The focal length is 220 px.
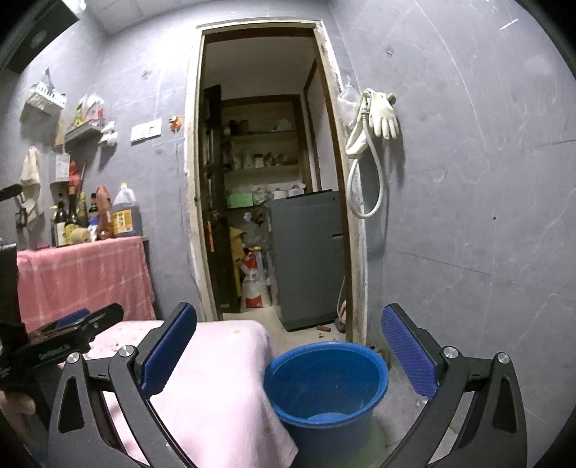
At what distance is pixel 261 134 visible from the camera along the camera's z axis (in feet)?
6.88

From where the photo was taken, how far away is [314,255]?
1.33 m

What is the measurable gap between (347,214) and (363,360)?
693 mm

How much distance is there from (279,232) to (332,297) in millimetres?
536

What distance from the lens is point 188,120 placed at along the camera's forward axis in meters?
0.84

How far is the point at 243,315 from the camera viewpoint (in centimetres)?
169.1

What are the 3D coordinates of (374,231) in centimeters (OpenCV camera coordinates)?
(40.5, -3.8, 95.8)

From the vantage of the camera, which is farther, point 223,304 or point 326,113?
point 223,304

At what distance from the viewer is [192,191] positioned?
0.88 meters

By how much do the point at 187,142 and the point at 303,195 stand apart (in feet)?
2.40

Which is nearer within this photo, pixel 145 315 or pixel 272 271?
pixel 145 315

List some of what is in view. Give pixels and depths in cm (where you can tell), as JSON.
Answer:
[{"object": "green mat", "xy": [376, 439]}, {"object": "bucket", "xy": [325, 381], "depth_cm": 51.4}]

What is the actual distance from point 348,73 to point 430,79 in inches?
22.68

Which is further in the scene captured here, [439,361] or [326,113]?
[326,113]

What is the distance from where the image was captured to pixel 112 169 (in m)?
0.80

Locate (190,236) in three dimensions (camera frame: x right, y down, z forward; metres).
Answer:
(-0.405, -0.013, 0.889)

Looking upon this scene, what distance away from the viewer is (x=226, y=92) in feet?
6.12

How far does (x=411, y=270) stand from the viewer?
74.9 cm
